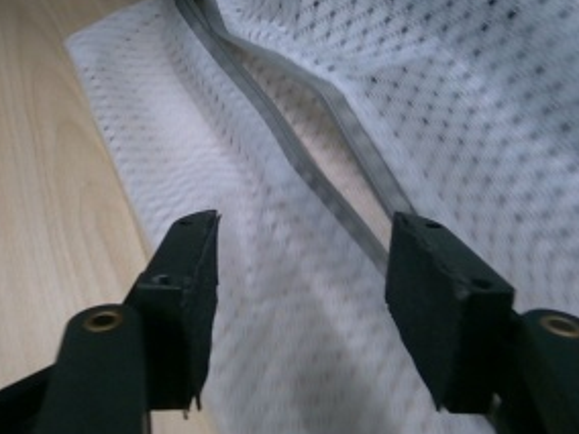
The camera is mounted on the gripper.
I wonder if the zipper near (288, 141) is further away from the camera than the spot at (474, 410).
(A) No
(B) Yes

(B)

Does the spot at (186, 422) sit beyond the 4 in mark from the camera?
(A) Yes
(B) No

(A)

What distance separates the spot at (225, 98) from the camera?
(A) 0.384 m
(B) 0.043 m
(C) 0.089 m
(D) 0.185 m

(D)

